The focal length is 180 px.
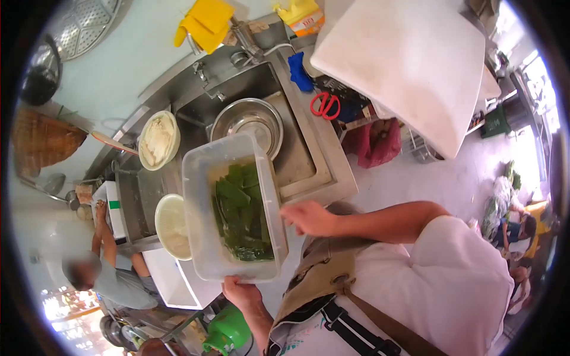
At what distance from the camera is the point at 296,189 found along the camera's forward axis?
598 millimetres

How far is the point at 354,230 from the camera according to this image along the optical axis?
0.327m

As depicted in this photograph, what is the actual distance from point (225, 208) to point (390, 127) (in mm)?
1068

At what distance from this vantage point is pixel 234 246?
52.9 centimetres

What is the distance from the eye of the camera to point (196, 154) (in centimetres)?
48.7

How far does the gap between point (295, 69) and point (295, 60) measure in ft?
0.112

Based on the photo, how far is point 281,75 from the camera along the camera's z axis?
0.626m

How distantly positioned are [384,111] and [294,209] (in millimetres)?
283

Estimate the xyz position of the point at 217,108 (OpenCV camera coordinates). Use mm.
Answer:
(-357, -335, 863)

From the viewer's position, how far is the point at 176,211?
2.123 feet

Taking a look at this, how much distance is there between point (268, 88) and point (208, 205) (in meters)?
0.743

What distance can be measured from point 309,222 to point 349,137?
3.269 feet

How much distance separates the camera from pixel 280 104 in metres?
0.877

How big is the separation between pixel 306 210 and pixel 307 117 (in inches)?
13.48

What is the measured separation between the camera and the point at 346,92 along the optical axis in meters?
0.553

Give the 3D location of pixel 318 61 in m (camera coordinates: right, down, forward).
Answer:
(0.071, -0.249, 0.347)

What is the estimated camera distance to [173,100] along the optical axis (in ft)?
2.247

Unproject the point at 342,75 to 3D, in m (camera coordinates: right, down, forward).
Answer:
(0.118, -0.205, 0.333)
